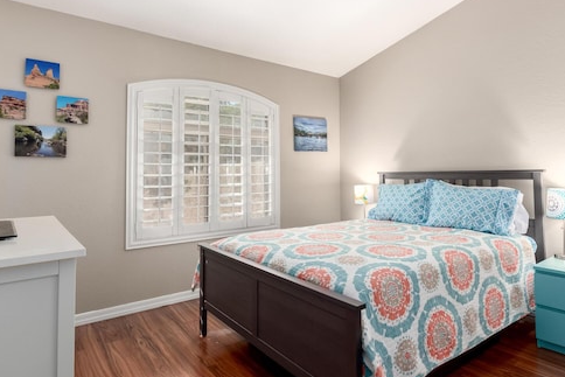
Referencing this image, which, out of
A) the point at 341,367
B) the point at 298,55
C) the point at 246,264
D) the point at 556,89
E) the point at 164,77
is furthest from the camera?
the point at 298,55

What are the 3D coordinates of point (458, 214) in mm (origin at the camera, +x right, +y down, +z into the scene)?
(1457, 211, 2918)

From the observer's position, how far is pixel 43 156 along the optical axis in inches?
118

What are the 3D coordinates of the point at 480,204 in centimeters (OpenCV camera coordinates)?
(160, 13, 283)

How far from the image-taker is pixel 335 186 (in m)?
4.84

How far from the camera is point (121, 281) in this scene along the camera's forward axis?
333cm

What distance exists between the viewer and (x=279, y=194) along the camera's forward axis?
426 centimetres

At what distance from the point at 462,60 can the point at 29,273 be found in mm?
3702

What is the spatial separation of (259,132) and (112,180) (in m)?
1.56

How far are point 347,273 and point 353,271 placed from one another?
0.03 m

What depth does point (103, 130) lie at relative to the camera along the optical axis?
3229mm

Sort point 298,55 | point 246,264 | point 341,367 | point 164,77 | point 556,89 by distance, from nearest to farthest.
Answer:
1. point 341,367
2. point 246,264
3. point 556,89
4. point 164,77
5. point 298,55

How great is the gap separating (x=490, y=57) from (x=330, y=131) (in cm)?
209

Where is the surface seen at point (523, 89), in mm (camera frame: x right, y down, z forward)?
(2080, -856, 2962)

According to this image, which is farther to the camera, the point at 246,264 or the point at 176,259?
the point at 176,259

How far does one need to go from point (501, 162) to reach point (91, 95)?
11.8 feet

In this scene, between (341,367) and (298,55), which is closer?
(341,367)

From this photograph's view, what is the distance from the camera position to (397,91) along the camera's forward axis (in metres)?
4.08

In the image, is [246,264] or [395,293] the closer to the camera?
[395,293]

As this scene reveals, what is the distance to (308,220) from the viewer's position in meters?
4.57

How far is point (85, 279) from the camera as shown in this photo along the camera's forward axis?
10.4 feet

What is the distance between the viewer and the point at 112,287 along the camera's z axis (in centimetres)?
329

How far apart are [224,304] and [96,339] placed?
3.45 ft
